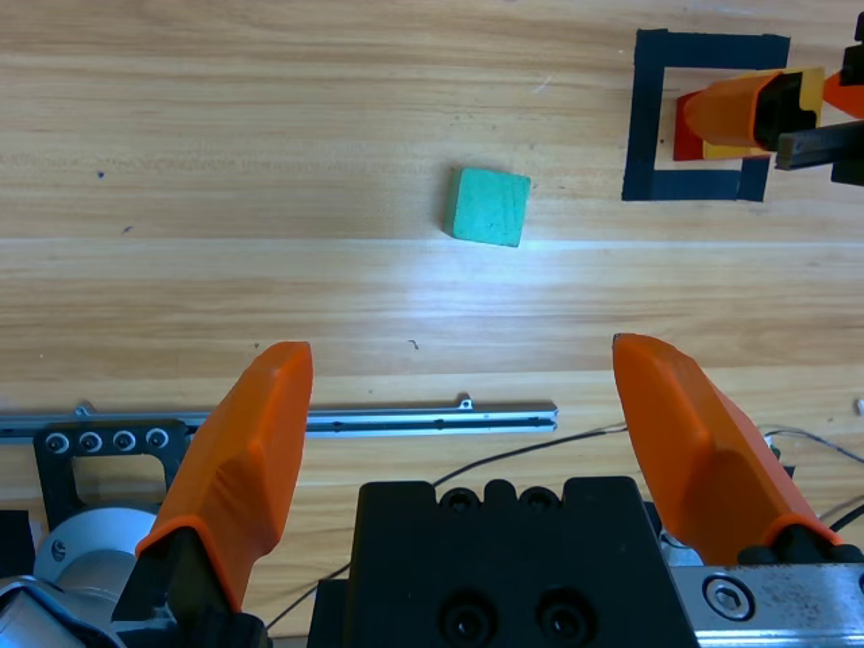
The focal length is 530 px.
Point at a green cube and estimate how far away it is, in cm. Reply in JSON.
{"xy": [488, 203], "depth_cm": 30.2}
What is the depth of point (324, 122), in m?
0.320
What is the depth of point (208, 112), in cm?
31.2
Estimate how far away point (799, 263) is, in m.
0.375
